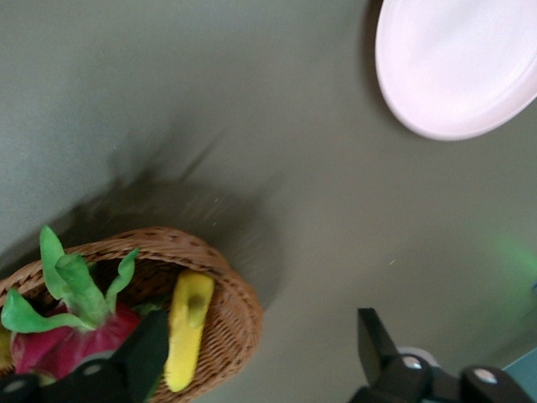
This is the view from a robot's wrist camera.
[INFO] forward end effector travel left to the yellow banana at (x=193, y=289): 13.8 cm
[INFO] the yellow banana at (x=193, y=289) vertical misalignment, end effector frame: 4.4 cm down
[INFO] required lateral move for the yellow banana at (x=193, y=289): Left
